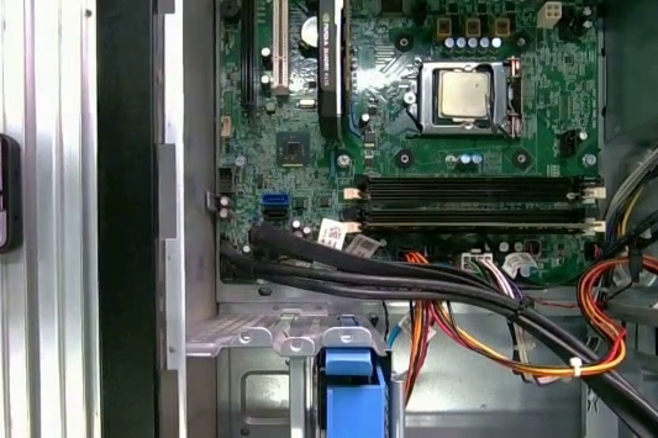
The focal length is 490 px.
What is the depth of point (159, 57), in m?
0.160
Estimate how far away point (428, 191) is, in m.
0.304
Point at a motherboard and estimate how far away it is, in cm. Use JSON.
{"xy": [409, 114], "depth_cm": 31.0}
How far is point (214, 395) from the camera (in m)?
0.317
